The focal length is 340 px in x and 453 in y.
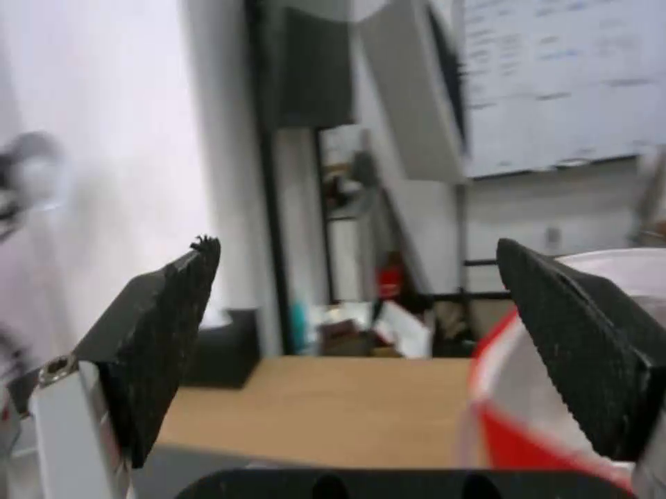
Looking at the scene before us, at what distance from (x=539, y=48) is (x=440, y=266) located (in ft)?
4.703

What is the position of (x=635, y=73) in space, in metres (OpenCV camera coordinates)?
(2.006, -0.874, 2.254)

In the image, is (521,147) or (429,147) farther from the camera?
(521,147)

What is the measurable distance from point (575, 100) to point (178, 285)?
2.942 metres

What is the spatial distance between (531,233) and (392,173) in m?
1.183

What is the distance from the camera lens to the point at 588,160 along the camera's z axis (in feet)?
7.804

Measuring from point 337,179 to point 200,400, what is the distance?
5.257ft

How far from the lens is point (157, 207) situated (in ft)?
2.748

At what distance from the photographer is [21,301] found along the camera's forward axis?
92.8 centimetres

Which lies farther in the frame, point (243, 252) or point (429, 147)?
point (429, 147)

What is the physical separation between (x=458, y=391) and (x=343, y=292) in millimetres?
1366

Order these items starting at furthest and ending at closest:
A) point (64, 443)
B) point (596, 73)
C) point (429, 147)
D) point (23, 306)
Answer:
point (596, 73)
point (429, 147)
point (23, 306)
point (64, 443)

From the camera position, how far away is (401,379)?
0.704 m

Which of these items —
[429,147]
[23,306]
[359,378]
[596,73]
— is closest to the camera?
[359,378]

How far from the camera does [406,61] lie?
1.523 meters

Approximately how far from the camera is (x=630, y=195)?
2502 millimetres

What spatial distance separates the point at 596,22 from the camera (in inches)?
88.49

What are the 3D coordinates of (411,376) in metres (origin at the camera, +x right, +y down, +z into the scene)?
(0.161, 0.202, 0.709)

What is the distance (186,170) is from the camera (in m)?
0.801

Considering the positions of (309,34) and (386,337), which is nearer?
(309,34)

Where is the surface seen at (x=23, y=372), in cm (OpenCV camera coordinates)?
(-76.0, 22.9, 82.1)

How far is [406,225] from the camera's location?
304.3cm

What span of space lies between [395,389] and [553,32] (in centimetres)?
250.7
